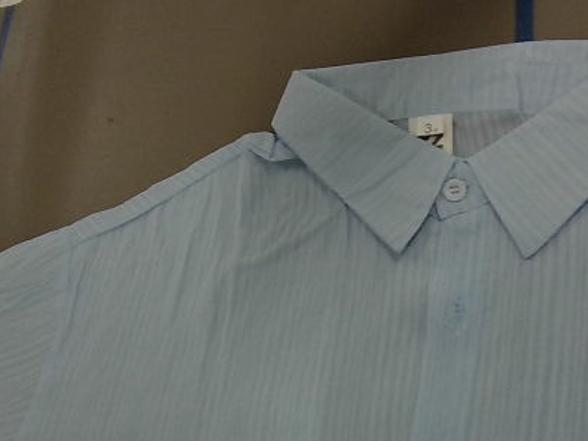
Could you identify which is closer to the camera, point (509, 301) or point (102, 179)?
point (509, 301)

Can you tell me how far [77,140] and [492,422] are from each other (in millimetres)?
336

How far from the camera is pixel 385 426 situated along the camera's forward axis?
1.085 feet

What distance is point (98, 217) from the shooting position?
1.487 ft

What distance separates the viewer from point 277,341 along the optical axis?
372mm

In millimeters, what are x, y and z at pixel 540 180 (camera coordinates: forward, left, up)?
(343, -126, 20)

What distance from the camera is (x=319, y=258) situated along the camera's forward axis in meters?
0.380

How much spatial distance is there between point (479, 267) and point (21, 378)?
0.950ft

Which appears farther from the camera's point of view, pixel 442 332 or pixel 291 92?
pixel 291 92

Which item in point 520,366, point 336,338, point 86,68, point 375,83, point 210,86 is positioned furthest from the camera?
point 86,68

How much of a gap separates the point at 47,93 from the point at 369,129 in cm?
25.7

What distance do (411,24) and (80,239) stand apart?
9.80 inches

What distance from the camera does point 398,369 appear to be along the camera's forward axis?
1.112 ft

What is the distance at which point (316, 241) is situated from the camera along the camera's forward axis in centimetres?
38.5

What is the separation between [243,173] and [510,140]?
0.157 meters

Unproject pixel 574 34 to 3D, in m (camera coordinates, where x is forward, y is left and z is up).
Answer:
(0.368, -0.152, 0.101)

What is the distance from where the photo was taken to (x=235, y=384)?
372 mm

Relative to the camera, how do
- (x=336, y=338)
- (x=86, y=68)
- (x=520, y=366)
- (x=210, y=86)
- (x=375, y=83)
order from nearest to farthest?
1. (x=520, y=366)
2. (x=336, y=338)
3. (x=375, y=83)
4. (x=210, y=86)
5. (x=86, y=68)

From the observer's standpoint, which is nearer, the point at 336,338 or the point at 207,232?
the point at 336,338

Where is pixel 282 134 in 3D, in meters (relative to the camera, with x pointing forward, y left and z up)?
(0.413, 0.007, 0.051)

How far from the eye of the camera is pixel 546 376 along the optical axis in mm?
310

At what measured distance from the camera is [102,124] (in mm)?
484

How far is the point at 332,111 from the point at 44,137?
8.70 inches
